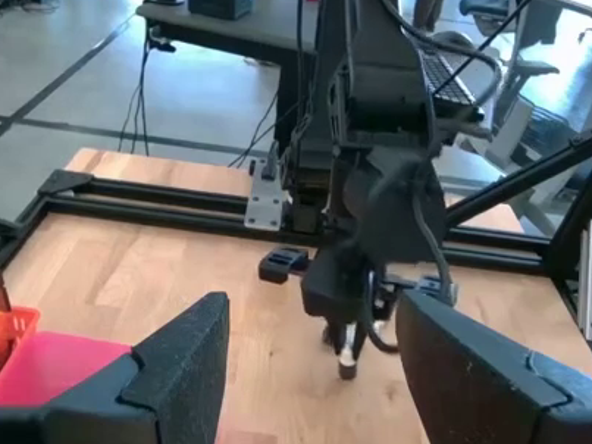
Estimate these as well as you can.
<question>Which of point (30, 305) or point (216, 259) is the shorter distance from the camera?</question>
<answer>Point (30, 305).</answer>
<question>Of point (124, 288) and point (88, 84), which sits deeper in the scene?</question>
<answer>Point (88, 84) is deeper.</answer>
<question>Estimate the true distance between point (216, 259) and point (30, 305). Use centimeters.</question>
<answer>approx 22.7 centimetres</answer>
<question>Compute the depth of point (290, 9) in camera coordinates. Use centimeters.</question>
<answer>The depth is 109.2 centimetres.</answer>
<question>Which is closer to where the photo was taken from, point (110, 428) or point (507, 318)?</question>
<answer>Pretty sure it's point (110, 428).</answer>
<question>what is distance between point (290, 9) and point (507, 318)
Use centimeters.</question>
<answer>Just about 82.4 centimetres.</answer>
